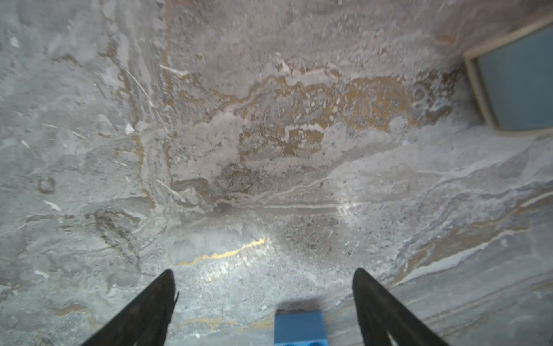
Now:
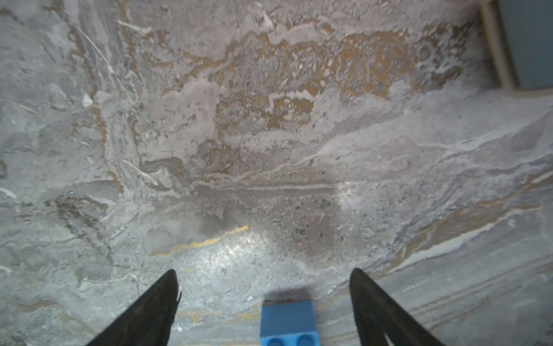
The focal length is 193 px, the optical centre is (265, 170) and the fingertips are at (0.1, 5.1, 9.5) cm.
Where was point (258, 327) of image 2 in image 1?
[271, 336]
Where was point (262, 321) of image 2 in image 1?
[275, 330]
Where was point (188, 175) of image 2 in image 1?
[213, 193]
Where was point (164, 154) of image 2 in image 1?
[192, 175]
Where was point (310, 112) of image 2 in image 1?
[320, 142]
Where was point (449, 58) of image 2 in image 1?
[440, 99]
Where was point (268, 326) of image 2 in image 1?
[280, 334]
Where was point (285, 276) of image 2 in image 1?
[297, 287]
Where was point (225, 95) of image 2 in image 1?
[247, 127]
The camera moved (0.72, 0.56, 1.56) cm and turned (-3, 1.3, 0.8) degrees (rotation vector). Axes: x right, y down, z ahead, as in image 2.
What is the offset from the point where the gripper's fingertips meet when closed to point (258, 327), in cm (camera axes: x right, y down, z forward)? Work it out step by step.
Same point in image 1: (271, 336)
Lens distortion: small
Corrected for the turn = (271, 336) rotated by (3, -1.3, -0.8) degrees = (269, 319)
Disparity in x = 269 - 258 = 11 px
Pixels from centre = 269 - 265 = 4 px
Depth = (focal length · move right - pixels from centre · move ahead) / disparity = (193 · 0.72 - 4 · 1.56) / 11 = (138.96 - 6.24) / 11 = 132.72 / 11 = 12.1 cm
Right of the camera ≈ -0.4 cm
Down from the camera ≈ 9.2 cm
From the fingertips = (right, down, depth) - fingertips = (-0.4, 9.2, 12.1) - (0.1, 5.1, 9.5) = (-0.5, 4.1, 2.6) cm
Would the fingertips close on that exact spot? no
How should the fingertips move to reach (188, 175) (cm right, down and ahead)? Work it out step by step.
Same point in image 1: (213, 193)
Lens distortion: small
Corrected for the turn = (213, 193) rotated by (3, -1.3, -0.8) degrees = (209, 184)
Disparity in x = 209 - 188 = 21 px
Pixels from centre = 209 - 265 = -56 px
Depth = (focal length · move right - pixels from centre · move ahead) / disparity = (193 · 0.72 - (-56) · 1.56) / 21 = (138.96 - (-87.36)) / 21 = 226.32 / 21 = 10.8 cm
Right of the camera = (x - centre x) · depth / focal length = (188 - 265) · 10.8 / 193 = -4.3 cm
Down from the camera = (y - centre y) · depth / focal length = (175 - 170) · 10.8 / 193 = 0.3 cm
From the fingertips = (right, down, depth) - fingertips = (-4.3, 0.3, 10.8) - (0.1, 5.1, 9.5) = (-4.4, -4.8, 1.3) cm
Would the fingertips close on that exact spot? no
